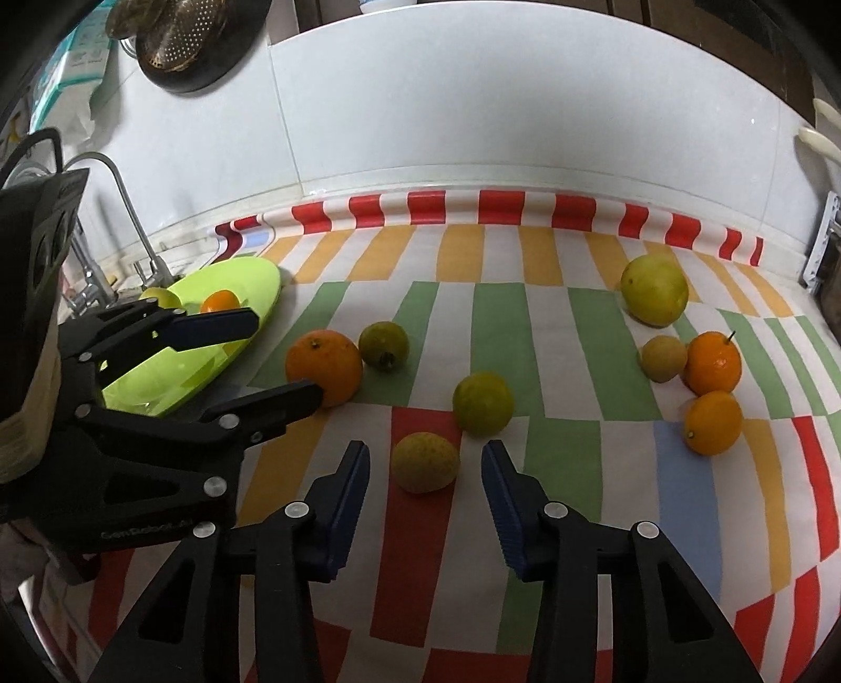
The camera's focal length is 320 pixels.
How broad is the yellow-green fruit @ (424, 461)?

1.1 in

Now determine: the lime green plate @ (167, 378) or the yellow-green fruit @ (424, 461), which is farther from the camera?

the lime green plate

